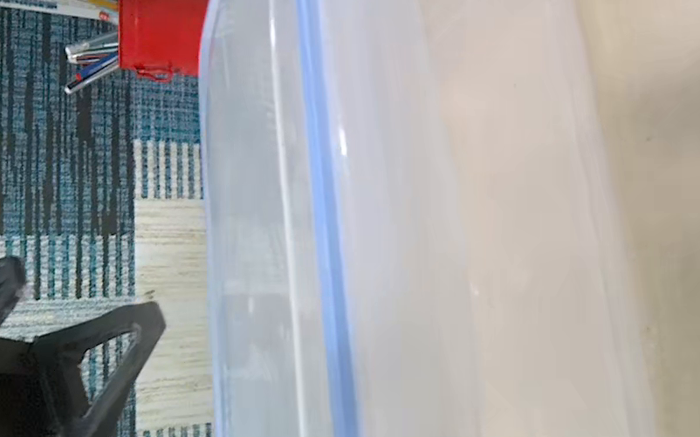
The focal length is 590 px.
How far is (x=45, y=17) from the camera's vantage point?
759mm

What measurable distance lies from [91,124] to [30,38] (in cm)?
11.7

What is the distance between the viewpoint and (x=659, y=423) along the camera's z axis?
0.493ft

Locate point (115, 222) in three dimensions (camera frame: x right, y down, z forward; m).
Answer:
(-0.283, 0.006, 0.746)

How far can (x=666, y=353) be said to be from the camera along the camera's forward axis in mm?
149

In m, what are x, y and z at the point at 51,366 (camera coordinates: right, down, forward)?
(-0.153, 0.072, 0.318)

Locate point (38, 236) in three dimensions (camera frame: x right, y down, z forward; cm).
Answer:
(-35.9, 2.1, 71.9)

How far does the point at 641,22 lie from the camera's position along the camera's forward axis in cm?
15.7

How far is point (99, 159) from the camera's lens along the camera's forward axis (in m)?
0.753

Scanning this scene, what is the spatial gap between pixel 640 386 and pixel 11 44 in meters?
0.794

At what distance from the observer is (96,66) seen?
650mm

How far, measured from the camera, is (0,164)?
71.8cm

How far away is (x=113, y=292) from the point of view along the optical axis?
0.734m

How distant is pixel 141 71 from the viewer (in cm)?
65.2
